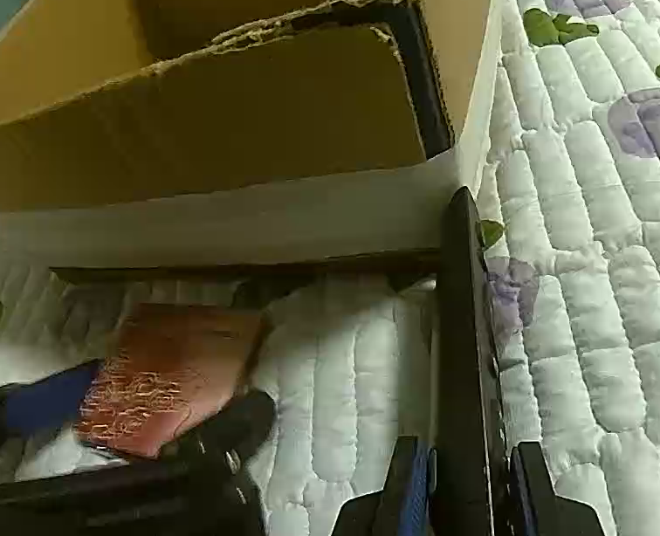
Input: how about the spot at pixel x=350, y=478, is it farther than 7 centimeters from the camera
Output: Yes.
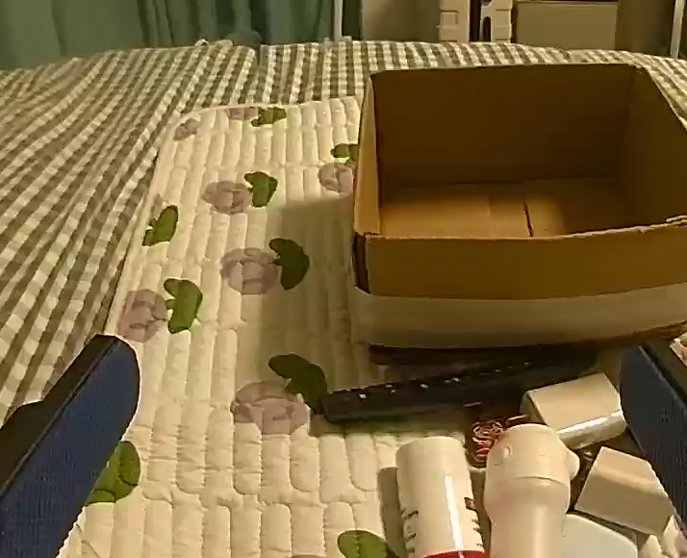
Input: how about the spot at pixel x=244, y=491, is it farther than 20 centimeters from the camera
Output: Yes.
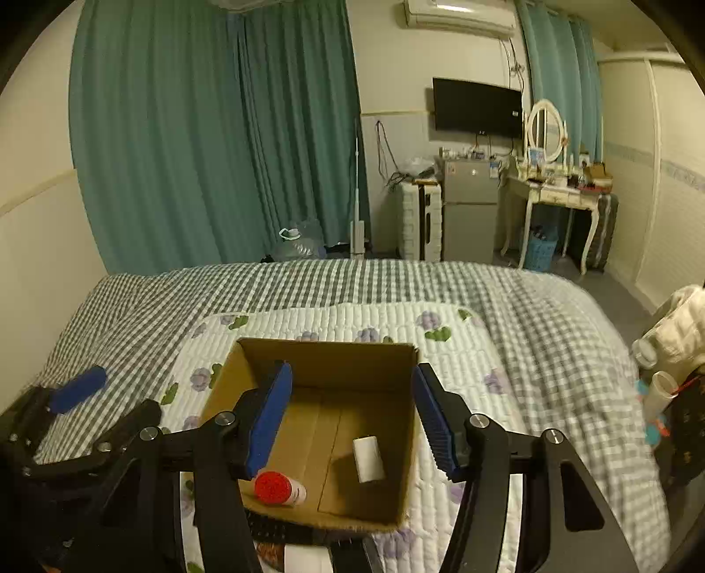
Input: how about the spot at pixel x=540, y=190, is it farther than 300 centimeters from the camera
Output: No.
